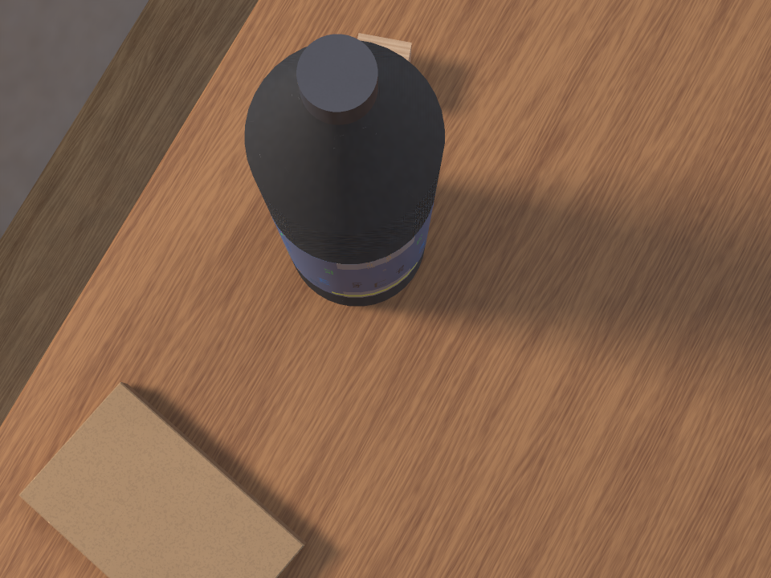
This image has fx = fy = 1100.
Relative to the camera, is the bottle at (x=348, y=164) farther off than the box at (x=155, y=501)? Reply YES or NO. -> NO
what is distance of point (x=499, y=324) to the camera
(Unit: cm) -> 70.4 cm
From this vantage point, how far off is point (x=194, y=100) (cm)? -> 148.3 cm
What's the depth to point (x=221, y=523) (cm)? -> 66.5 cm
Check whether the distance from the camera to point (x=259, y=547) exceeds 90 cm. Reply YES or NO. -> NO
Estimate, in the real 3D scene, the distance from the box at (x=155, y=501) to the bottle at (x=348, y=164). (Unit: cm) -> 31.3 cm
What's the camera's distance to point (x=262, y=519) (cm)? -> 66.5 cm
